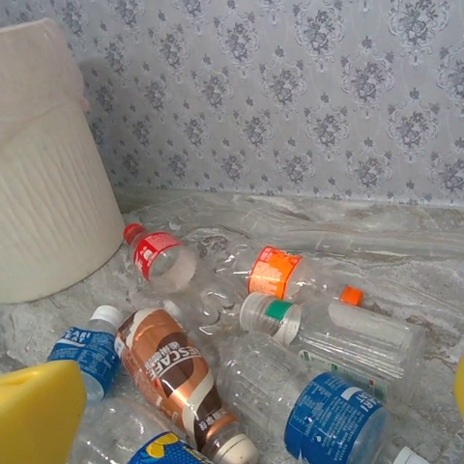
If this photo were flipped upside down, would the red-capped bottle at <153, 256> appear below the brown coffee bottle at <171, 377>?
A: yes
B: no
=> A
If you cropped rows off the bottom of the photo one at a time, which of the brown coffee bottle at <171, 377> or the red-capped bottle at <153, 256> would disappear first?
A: the red-capped bottle
B: the brown coffee bottle
=> B
